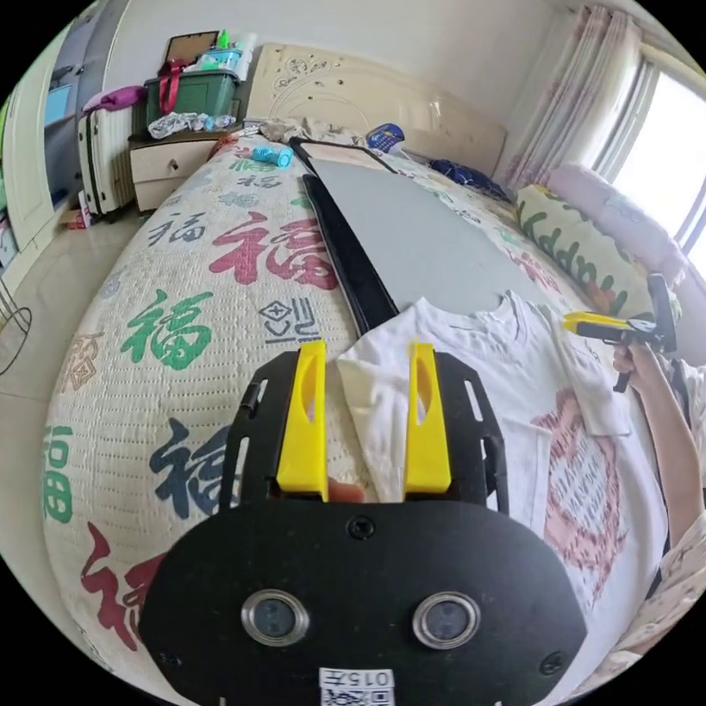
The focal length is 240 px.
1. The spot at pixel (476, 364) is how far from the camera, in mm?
~497 millimetres
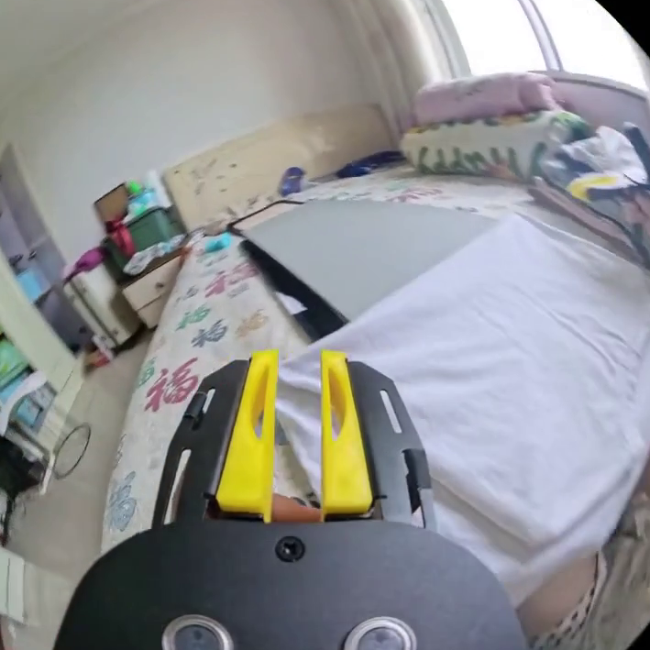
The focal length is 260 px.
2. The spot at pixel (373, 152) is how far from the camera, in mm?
~4056 millimetres
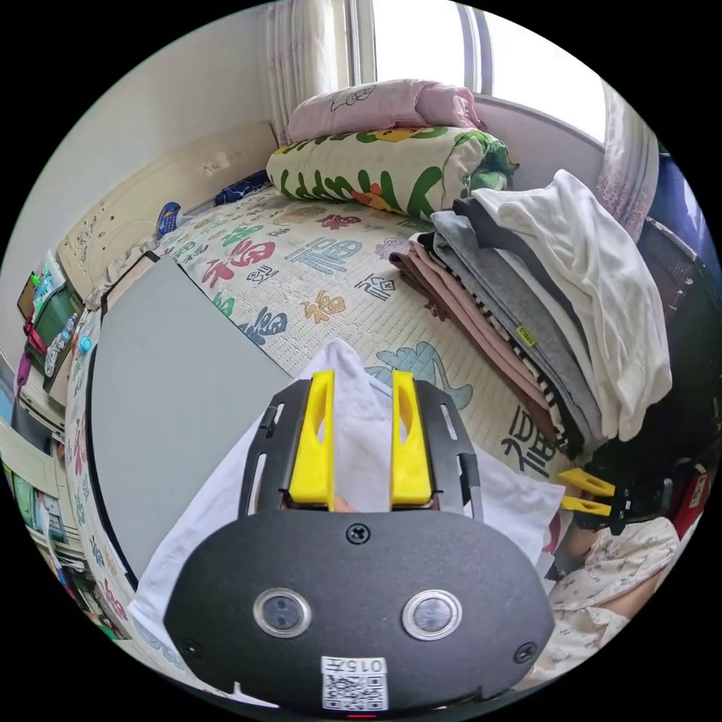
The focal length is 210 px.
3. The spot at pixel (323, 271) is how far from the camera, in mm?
~764 millimetres
